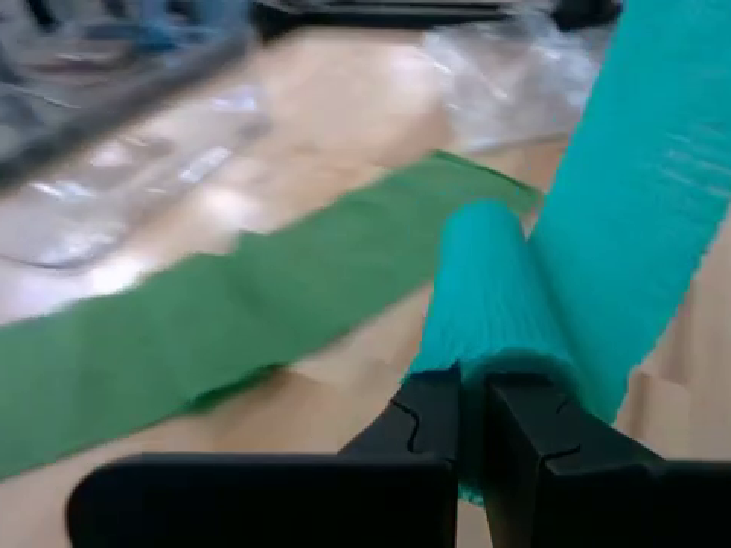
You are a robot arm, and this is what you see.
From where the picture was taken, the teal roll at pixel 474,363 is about 8.4 cm away.
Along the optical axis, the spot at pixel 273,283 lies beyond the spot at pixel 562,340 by 19.4 cm.
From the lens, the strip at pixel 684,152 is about 9.7 cm away.
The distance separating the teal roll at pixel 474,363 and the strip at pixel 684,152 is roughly 6.4 cm.
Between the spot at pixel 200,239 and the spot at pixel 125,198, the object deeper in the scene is the spot at pixel 125,198.
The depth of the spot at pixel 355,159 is 38.7 cm.
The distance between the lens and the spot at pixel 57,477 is 21.4 cm.
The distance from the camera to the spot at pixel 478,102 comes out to 41.2 cm.
